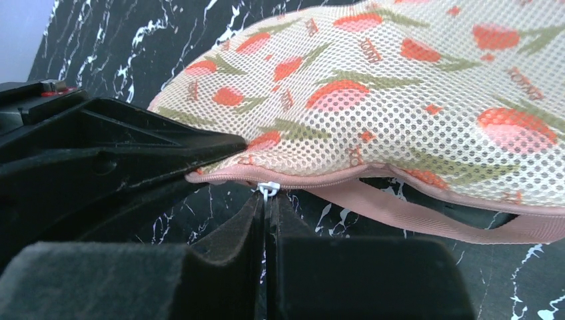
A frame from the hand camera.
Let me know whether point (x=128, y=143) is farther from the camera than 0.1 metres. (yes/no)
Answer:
Yes.
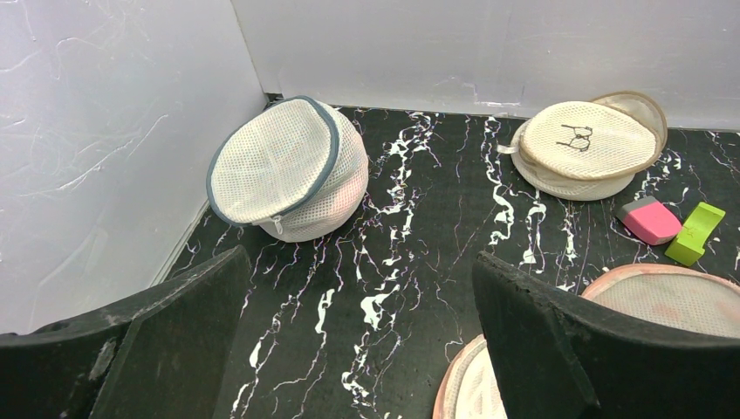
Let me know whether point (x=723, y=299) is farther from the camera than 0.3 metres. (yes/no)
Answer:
Yes.
